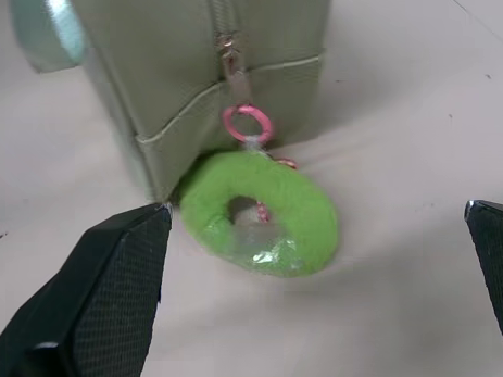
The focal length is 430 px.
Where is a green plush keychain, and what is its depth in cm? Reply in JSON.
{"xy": [291, 239], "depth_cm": 18.9}
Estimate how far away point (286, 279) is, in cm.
19.4
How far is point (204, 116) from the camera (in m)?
0.185
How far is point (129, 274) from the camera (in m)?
0.076
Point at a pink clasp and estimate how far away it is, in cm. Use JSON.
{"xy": [243, 110], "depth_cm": 19.0}
